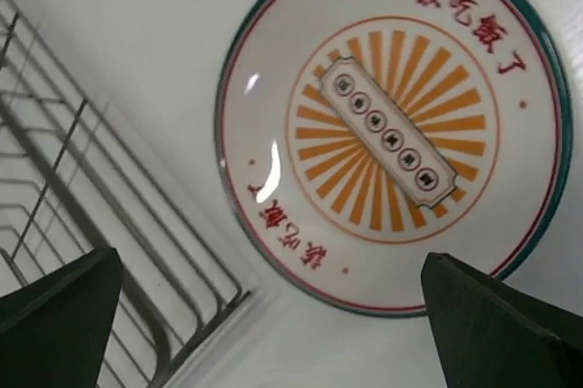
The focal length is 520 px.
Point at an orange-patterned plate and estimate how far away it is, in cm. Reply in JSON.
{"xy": [394, 123], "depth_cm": 28.4}
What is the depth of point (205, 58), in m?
0.35
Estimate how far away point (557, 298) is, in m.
0.25
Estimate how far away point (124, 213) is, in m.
0.41
